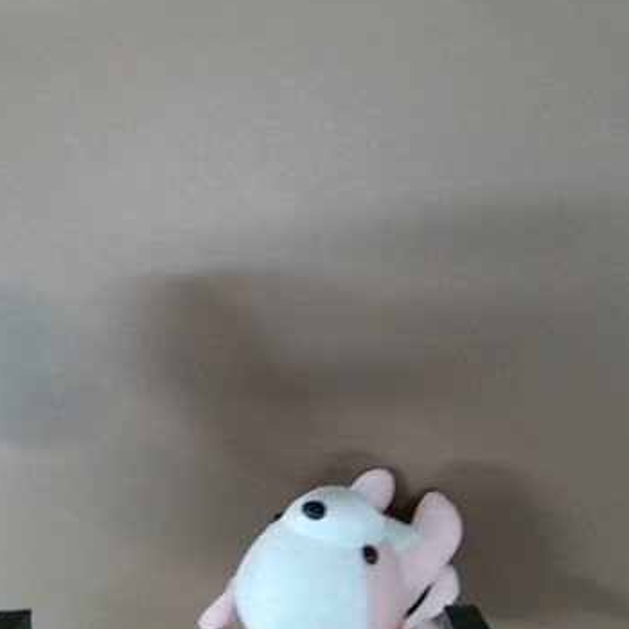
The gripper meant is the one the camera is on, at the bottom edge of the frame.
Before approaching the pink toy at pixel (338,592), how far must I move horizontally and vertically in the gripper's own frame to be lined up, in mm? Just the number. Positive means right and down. (43, 93)
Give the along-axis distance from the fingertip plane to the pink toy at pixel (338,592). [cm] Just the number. 21.6
